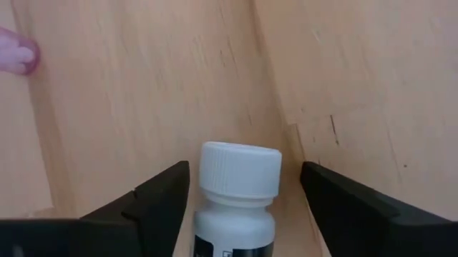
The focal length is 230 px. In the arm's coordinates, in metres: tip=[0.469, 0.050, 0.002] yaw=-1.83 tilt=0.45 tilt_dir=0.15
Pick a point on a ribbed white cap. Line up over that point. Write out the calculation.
Ribbed white cap: pixel (240, 169)
Where the gripper would land: (248, 170)
Error right in the image ≈ -0.001 m
Error up in the image ≈ 0.003 m
Image right, in the arm's axes = (cos(yaw), sin(yaw)) = (cos(-1.83), sin(-1.83)) = (-0.256, -0.967)
Image up, in the arm's axes = (-sin(yaw), cos(yaw)) = (0.967, -0.256)
Move = error right × image right + error up × image up = -0.001 × (-0.256, -0.967) + 0.003 × (0.967, -0.256) = (0.003, 0.000) m
Target = tip + move = (0.469, 0.050) + (0.003, 0.000) = (0.472, 0.050) m
Distance to move = √(0.003² + 0.000²) = 0.003 m
Lined up before the move (within 0.02 m)? 0.003 < 0.02, so yes
